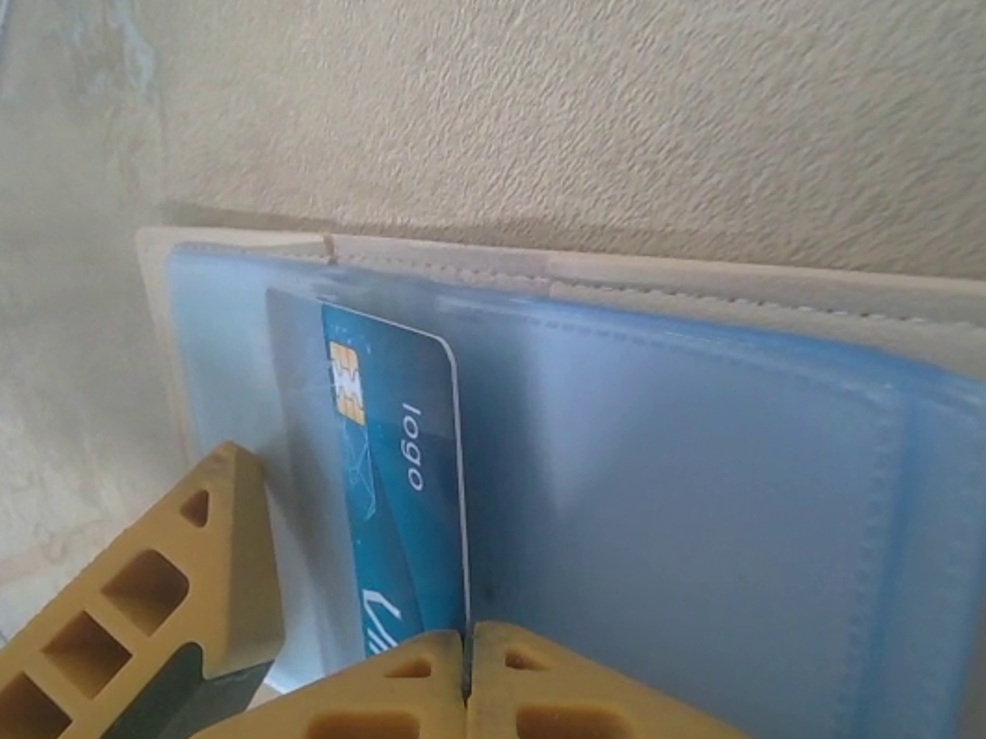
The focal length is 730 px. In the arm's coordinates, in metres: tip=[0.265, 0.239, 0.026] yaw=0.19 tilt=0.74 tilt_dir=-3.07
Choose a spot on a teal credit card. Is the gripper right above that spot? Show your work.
Teal credit card: pixel (394, 394)
Where the gripper would land: (541, 609)
Gap right in the image ≈ -0.022 m
Gap up in the image ≈ 0.029 m
Image right, in the arm's axes = (cos(yaw), sin(yaw)) = (cos(0.19), sin(0.19)) = (0.982, 0.189)
Image up, in the arm's axes = (-sin(yaw), cos(yaw)) = (-0.189, 0.982)
Move = gap right · image right + gap up · image up = -0.022 · (0.982, 0.189) + 0.029 · (-0.189, 0.982) = (-0.027, 0.024) m
New position = tip + move = (0.265, 0.239) + (-0.027, 0.024) = (0.238, 0.263) m
Distance to move = √((-0.027)² + 0.024²) = 0.036 m
Lined up (within 0.02 m)? 0.036 ≥ 0.02, so no
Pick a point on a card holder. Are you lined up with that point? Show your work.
Card holder: pixel (745, 515)
Where the gripper would land: (541, 609)
Gap right in the image ≈ 0.026 m
Gap up in the image ≈ 0.026 m
Image right, in the arm's axes = (cos(yaw), sin(yaw)) = (cos(0.19), sin(0.19)) = (0.982, 0.189)
Image up, in the arm's axes = (-sin(yaw), cos(yaw)) = (-0.189, 0.982)
Move = gap right · image right + gap up · image up = 0.026 · (0.982, 0.189) + 0.026 · (-0.189, 0.982) = (0.021, 0.030) m
New position = tip + move = (0.265, 0.239) + (0.021, 0.030) = (0.286, 0.269) m
Distance to move = √(0.021² + 0.030²) = 0.037 m
Lined up (within 0.02 m)? 0.037 ≥ 0.02, so no
